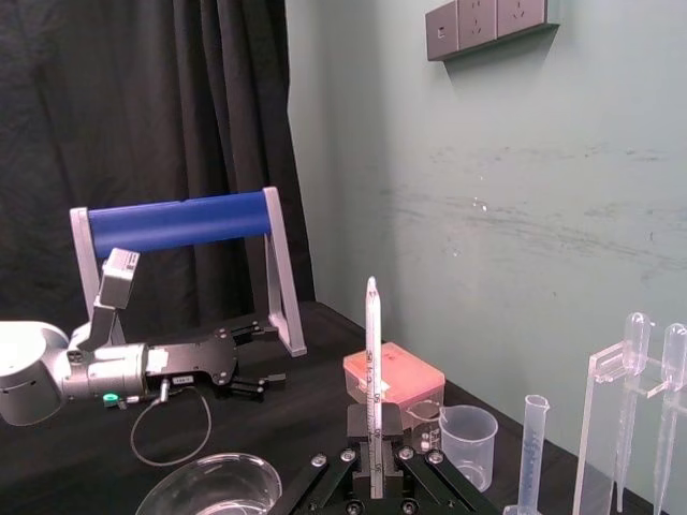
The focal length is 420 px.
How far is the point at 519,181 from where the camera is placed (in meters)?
0.750

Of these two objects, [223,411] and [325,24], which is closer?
[223,411]

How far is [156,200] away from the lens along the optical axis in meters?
1.216

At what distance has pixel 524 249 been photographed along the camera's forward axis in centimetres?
77.1

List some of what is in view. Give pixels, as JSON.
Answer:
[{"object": "rod", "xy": [371, 365]}]

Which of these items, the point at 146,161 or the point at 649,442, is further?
the point at 146,161

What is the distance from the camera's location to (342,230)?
4.481 ft

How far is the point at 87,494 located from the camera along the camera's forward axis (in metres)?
0.448

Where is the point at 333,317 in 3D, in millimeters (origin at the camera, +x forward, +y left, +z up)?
(857, 29, -107)

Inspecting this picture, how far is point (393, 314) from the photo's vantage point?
1214mm

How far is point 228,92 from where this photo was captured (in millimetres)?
974

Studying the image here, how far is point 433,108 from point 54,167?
1031mm

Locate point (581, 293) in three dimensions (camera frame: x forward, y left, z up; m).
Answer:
(0.690, -0.384, -0.048)

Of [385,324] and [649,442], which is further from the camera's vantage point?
[385,324]

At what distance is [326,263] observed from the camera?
152.6 centimetres

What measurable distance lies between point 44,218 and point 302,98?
85.7cm

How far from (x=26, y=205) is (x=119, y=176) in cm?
26.1

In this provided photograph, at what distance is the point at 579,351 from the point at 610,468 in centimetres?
43.7
